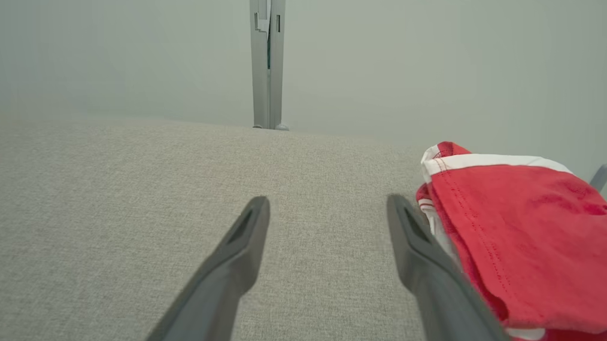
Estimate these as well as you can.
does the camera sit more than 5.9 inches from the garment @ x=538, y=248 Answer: yes
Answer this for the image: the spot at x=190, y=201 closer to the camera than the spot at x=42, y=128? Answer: yes
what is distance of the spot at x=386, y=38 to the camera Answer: 27 inches
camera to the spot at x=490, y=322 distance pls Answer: 2 inches
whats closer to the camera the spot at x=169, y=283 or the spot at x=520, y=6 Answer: the spot at x=169, y=283
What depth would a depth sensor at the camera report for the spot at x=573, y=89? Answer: 28 inches
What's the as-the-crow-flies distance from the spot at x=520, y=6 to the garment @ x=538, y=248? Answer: 27 inches
